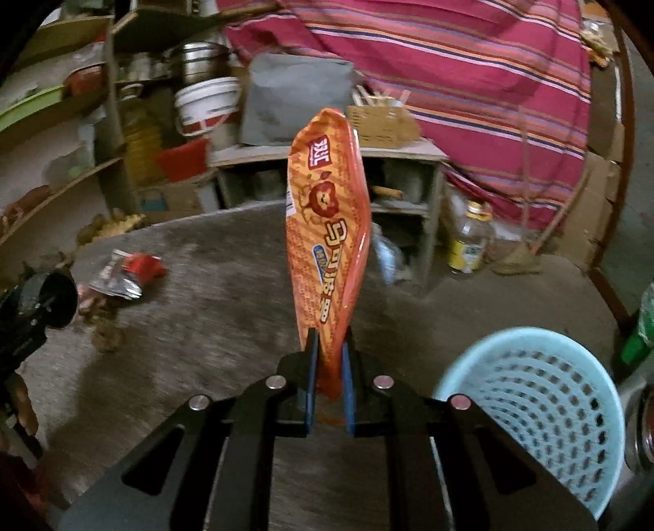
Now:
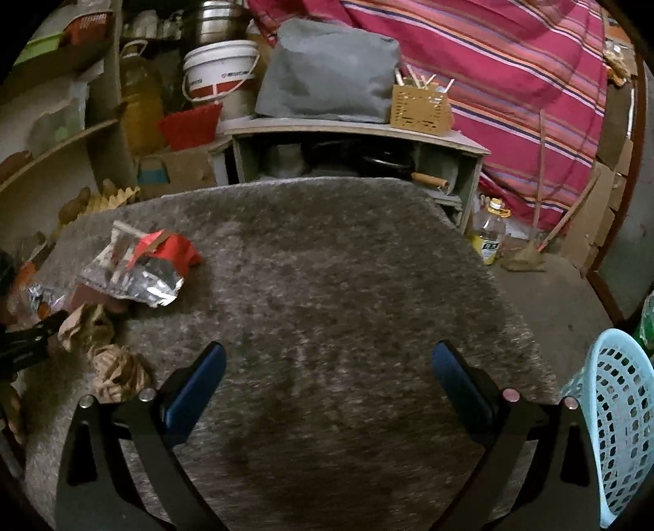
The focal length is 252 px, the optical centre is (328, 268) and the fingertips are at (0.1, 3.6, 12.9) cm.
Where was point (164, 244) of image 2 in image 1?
[134, 262]
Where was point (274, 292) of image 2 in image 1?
[197, 290]
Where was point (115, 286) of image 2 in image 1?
[109, 288]
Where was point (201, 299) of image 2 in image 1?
[158, 294]
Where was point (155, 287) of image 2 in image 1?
[131, 288]
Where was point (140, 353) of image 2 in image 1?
[120, 326]
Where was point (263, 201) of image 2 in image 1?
[216, 227]
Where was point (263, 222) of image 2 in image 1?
[210, 243]
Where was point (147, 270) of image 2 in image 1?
[127, 278]
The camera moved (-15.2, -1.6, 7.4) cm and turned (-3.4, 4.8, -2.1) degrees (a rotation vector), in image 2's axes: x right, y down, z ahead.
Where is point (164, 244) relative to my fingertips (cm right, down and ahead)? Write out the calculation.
In image 1: (134, 262)
Lens distortion: too large to triangulate
Depth by eye ≈ 18.1 cm
Right of the camera ≈ -14.0 cm
Down from the camera ≈ -2.0 cm
Offset = (right, down, depth) − fingertips = (-14.0, -2.0, 18.1) − (0.1, 3.6, 12.9) = (-14.1, -5.6, 5.2) cm
Would closing now pinch that exact spot? no
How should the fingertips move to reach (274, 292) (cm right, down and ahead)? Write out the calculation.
In image 1: (197, 290)
Lens distortion: too large to triangulate
Depth by eye ≈ 21.5 cm
Right of the camera = (x − centre x) × depth / focal length = (274 − 328) × 21.5 / 252 = -4.6 cm
Down from the camera = (y − centre y) × depth / focal length = (292 − 268) × 21.5 / 252 = 2.0 cm
Offset = (right, down, depth) − fingertips = (-4.6, 2.0, 21.5) − (0.1, 3.6, 12.9) = (-4.7, -1.6, 8.6) cm
Would closing now pinch that exact spot? no
